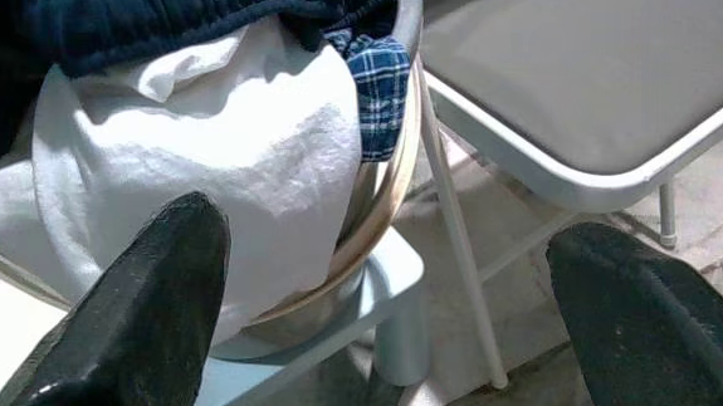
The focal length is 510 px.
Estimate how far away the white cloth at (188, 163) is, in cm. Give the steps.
Actual size ≈ 14.5 cm
Edges: (33, 120), (345, 207)
Size in pixels = √((345 − 33)² + (207 − 120)²) = 324 px
Depth = focal length × actual size ÷ size in pixels = 510 × 14.5 ÷ 324 = 22.8 cm
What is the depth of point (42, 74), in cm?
22.6
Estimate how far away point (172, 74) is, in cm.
22.2
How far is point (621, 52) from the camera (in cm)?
54.4
